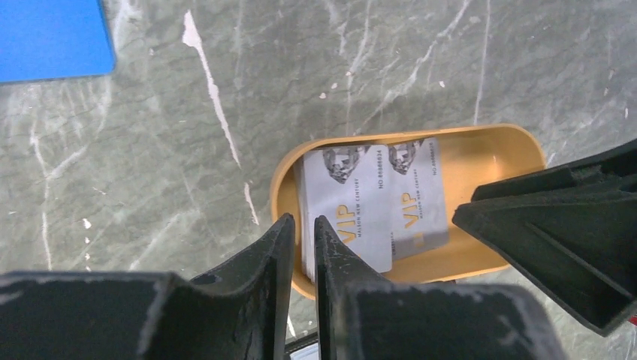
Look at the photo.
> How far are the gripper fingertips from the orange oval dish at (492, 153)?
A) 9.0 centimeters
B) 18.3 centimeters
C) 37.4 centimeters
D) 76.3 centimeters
B
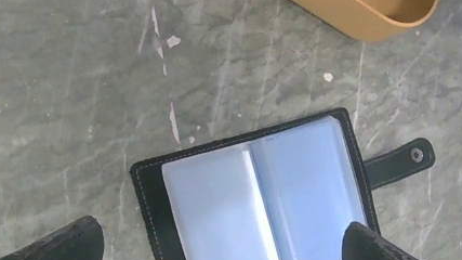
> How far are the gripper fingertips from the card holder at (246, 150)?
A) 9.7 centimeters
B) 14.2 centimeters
B
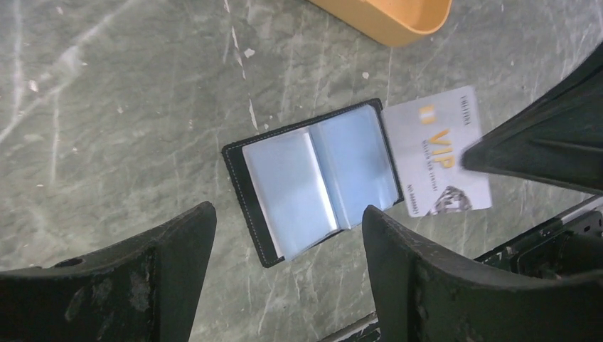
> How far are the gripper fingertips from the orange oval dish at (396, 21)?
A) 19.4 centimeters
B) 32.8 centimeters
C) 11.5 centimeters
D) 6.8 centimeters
A
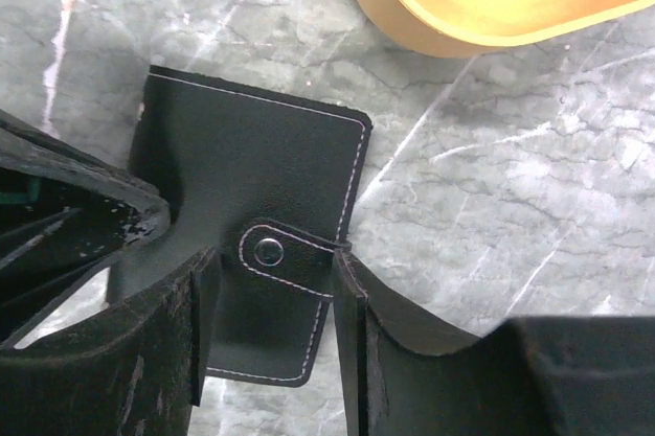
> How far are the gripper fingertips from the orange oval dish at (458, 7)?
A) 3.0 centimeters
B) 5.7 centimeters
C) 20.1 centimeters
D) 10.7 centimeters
D
